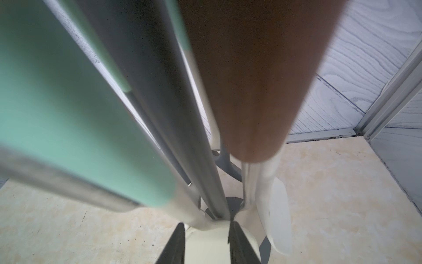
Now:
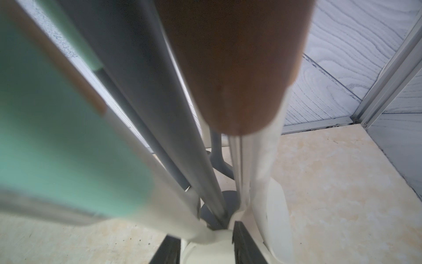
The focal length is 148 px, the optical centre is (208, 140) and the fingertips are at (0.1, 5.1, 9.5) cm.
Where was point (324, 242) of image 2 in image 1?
[324, 252]
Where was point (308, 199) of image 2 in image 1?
[309, 209]
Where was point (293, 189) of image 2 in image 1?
[295, 198]
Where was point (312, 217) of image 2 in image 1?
[313, 226]
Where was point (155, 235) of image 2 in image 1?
[159, 237]
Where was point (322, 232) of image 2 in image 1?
[322, 242]
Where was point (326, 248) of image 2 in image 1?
[325, 258]
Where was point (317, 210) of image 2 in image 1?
[318, 220]
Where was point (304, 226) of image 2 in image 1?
[305, 235]
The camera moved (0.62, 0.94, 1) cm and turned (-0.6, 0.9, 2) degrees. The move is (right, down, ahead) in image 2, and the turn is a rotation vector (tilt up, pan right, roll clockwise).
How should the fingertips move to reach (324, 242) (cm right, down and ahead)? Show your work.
In image 1: (324, 252)
Lens distortion: small
With the camera's turn undone = (324, 252) rotated by (0.6, -0.9, -2) degrees = (323, 244)
Parallax in y = 244 - 242 = 2 px, too small to triangulate
Depth by eye ≈ 24.0 cm
Right of the camera ≈ 19.0 cm
Down from the camera ≈ 15.5 cm
Offset = (right, down, depth) - fingertips = (19.0, 15.5, 24.0) - (0.1, 5.1, 9.5) = (18.9, 10.4, 14.5) cm
Would closing now pinch that exact spot? no
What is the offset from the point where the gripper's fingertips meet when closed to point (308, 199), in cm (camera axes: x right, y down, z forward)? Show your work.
In image 1: (309, 209)
Lens distortion: small
With the camera's turn undone = (309, 209) rotated by (0.6, -0.9, -2) degrees = (307, 203)
Parallax in y = 203 - 199 = 4 px, too small to triangulate
Depth by eye ≈ 27.9 cm
Right of the camera ≈ 18.9 cm
Down from the camera ≈ 10.4 cm
Offset = (right, down, depth) - fingertips = (18.9, 10.4, 27.9) - (0.1, 5.1, 9.5) = (18.8, 5.3, 18.4) cm
Would closing now pinch that exact spot? no
